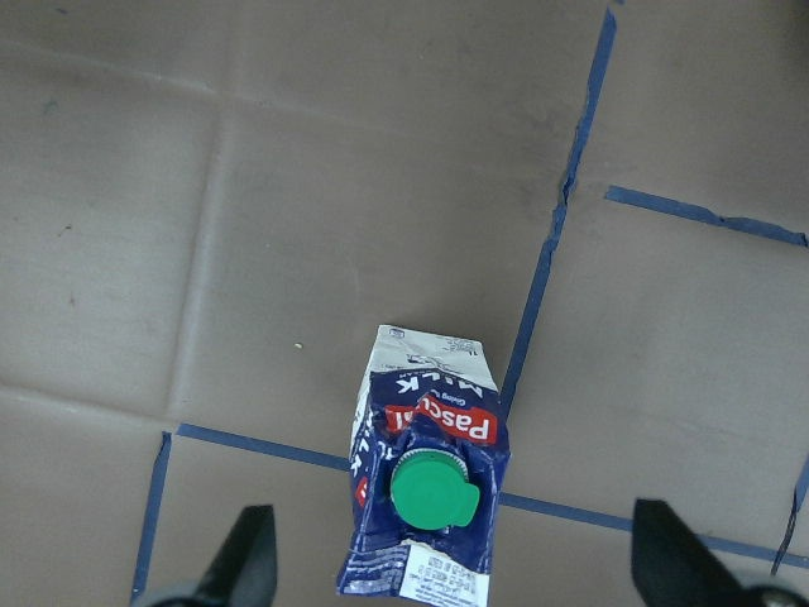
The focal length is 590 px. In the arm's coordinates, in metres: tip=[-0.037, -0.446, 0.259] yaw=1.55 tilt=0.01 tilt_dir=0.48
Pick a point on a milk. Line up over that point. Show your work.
Milk: pixel (424, 495)
Where the gripper would land: (433, 406)
Gap right in the image ~ -0.005 m
Gap up in the image ~ -0.027 m
Image right, in the arm's axes = (cos(yaw), sin(yaw)) = (cos(1.55), sin(1.55)) = (0.021, 1.000)
Image up, in the arm's axes = (-sin(yaw), cos(yaw)) = (-1.000, 0.021)
Move = gap right * image right + gap up * image up = -0.005 * (0.021, 1.000) + (-0.027) * (-1.000, 0.021) = (0.027, -0.006) m
New position = tip + move = (-0.037, -0.446) + (0.027, -0.006) = (-0.010, -0.452) m
Distance to move = sqrt(0.027**2 + (-0.006)**2) = 0.028 m
Lined up before the move (within 0.02 m)? 0.028 >= 0.02, so no
